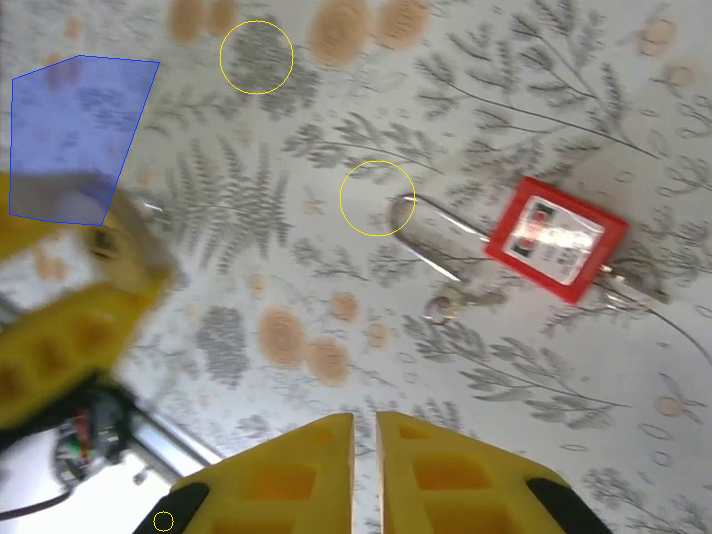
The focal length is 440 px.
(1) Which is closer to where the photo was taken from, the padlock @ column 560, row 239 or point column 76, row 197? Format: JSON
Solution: {"estimate": "point column 76, row 197"}
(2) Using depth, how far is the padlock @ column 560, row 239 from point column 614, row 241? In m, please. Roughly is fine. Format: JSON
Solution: {"estimate_m": 0.02}
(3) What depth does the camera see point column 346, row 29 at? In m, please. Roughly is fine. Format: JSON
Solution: {"estimate_m": 0.25}
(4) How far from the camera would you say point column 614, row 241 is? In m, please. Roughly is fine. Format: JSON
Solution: {"estimate_m": 0.17}
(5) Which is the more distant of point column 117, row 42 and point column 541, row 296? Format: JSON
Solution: {"estimate": "point column 117, row 42"}
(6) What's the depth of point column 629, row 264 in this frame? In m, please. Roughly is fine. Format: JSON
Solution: {"estimate_m": 0.18}
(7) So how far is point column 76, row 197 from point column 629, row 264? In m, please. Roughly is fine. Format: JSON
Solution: {"estimate_m": 0.20}
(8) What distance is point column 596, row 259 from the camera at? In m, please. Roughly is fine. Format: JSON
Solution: {"estimate_m": 0.17}
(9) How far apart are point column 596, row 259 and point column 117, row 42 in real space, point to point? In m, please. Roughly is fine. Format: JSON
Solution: {"estimate_m": 0.42}
